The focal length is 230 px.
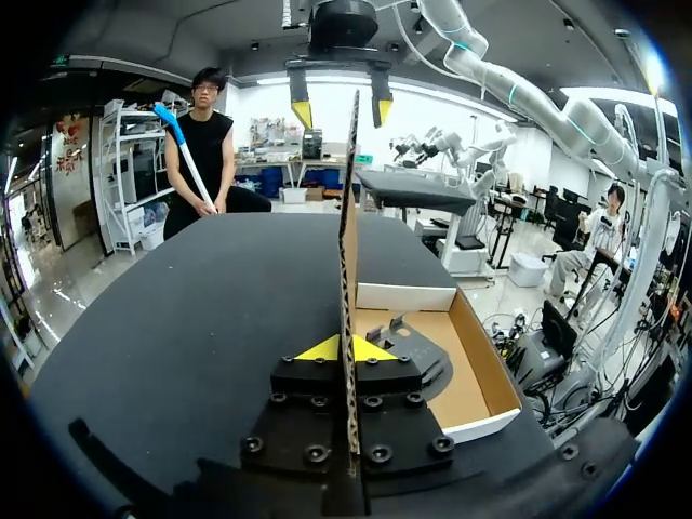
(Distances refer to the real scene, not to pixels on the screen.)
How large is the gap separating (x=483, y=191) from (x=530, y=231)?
3.511 metres

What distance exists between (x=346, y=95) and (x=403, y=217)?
12.988 ft

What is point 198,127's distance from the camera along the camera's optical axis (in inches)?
35.39

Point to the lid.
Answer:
(348, 249)

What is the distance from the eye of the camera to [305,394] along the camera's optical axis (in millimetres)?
71

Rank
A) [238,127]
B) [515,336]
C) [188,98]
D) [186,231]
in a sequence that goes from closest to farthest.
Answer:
[186,231]
[515,336]
[188,98]
[238,127]

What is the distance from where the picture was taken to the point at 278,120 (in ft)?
13.557

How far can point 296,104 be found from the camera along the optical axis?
8.28 inches

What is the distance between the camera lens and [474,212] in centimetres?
182.2

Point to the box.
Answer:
[481, 425]

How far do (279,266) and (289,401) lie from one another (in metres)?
0.345

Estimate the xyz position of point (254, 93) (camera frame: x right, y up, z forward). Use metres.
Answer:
(-2.043, 3.521, 3.793)

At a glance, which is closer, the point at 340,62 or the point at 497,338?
the point at 340,62

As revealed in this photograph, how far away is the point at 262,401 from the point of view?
167mm

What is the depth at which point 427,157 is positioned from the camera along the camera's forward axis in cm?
136.7

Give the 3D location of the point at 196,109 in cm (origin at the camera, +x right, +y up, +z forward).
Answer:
(-78.9, 75.2, 81.4)

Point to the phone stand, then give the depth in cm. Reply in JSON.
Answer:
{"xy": [416, 350], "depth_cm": 21.3}

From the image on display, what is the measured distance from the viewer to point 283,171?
4.350 m

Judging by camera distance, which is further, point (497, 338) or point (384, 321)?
point (497, 338)

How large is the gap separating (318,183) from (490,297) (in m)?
3.801
